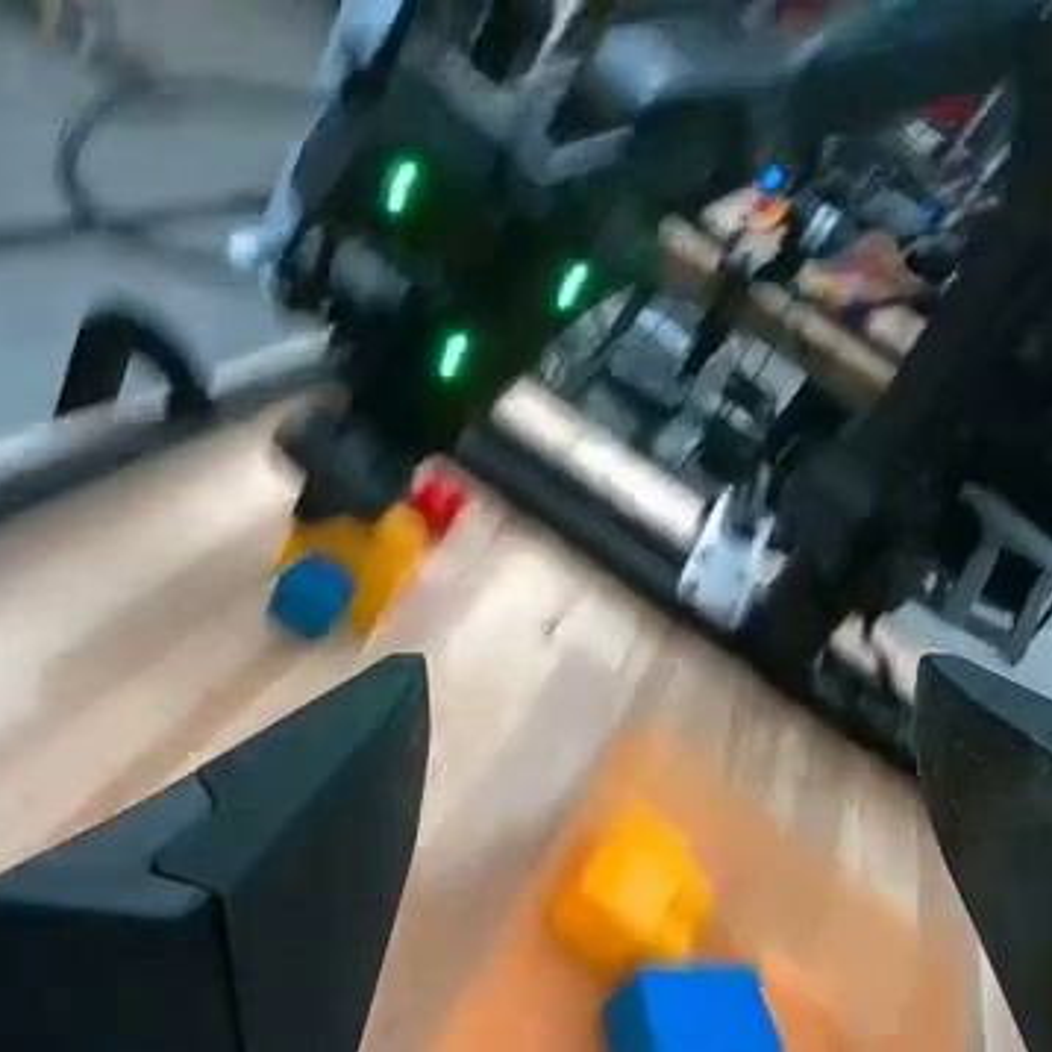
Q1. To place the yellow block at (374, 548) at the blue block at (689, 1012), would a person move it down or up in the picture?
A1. Down

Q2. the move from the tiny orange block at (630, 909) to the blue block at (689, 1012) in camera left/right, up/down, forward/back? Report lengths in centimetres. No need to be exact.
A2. 2 cm to the right / 3 cm down / 3 cm back

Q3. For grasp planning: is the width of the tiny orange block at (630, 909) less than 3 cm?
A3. No

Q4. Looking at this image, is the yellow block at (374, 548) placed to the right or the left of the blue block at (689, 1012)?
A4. Left

